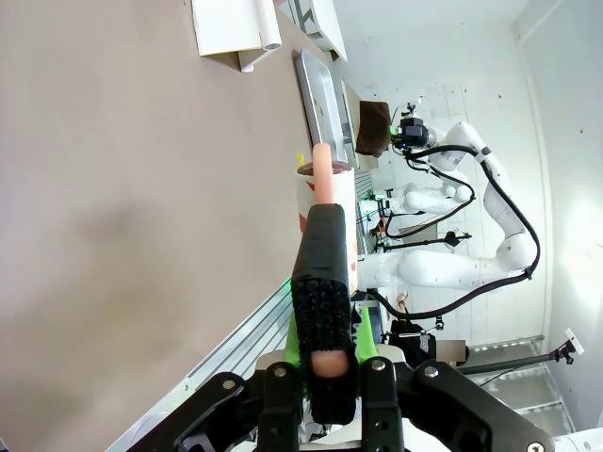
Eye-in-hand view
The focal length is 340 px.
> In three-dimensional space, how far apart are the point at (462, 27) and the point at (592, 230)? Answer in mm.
2715 mm
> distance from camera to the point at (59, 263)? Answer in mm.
197 mm
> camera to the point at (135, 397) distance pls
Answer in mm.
243 mm
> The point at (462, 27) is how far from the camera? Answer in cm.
320.7 cm
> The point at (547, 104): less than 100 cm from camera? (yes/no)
No
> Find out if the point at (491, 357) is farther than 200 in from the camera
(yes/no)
No
